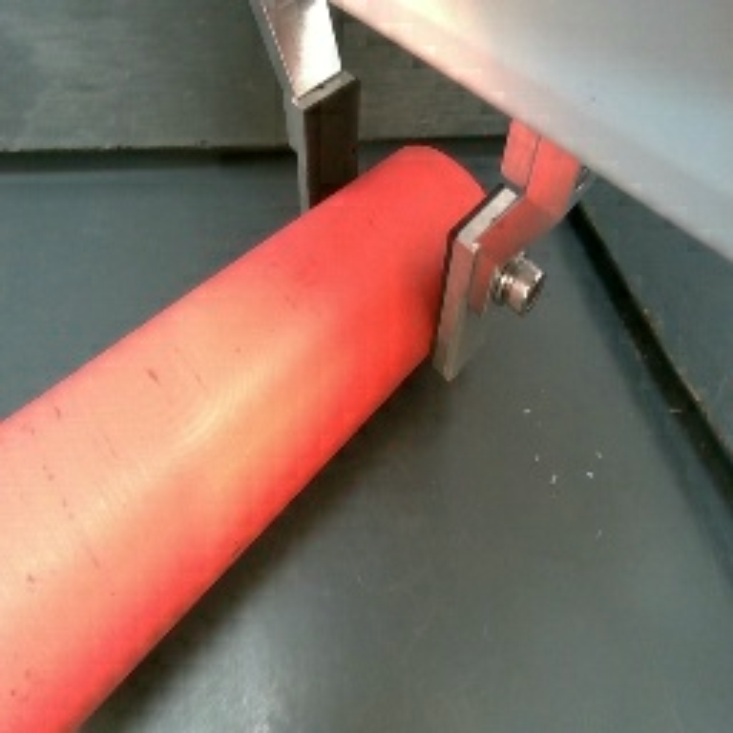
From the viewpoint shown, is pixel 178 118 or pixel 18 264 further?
pixel 178 118

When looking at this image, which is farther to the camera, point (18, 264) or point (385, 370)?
point (18, 264)

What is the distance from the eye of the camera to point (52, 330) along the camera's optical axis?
14.8 centimetres

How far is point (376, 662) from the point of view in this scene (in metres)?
0.111

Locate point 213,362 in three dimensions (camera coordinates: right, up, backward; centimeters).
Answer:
(-3.4, 0.1, -10.5)

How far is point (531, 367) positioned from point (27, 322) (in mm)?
174

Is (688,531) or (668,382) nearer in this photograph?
(688,531)

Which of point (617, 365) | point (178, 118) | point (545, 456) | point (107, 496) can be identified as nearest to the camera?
point (107, 496)

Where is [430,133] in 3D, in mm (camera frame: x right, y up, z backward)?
(34, 84, -211)

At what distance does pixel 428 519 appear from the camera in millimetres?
130

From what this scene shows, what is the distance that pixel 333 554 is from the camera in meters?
0.123

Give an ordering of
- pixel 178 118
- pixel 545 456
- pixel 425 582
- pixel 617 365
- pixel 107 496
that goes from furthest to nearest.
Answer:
pixel 178 118, pixel 617 365, pixel 545 456, pixel 425 582, pixel 107 496

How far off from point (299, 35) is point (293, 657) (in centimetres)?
13.0

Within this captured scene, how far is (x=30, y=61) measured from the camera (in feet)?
0.569

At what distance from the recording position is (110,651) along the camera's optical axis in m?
0.087

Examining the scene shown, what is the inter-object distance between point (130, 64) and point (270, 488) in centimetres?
15.3

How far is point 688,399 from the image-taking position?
154 millimetres

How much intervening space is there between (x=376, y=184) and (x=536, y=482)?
3.43 inches

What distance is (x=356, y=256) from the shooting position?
0.416ft

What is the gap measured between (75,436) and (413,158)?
4.69 inches

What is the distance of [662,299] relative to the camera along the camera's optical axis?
0.164m

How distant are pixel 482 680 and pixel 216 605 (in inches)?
2.69

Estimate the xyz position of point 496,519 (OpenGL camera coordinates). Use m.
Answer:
(0.041, -0.033, -0.132)
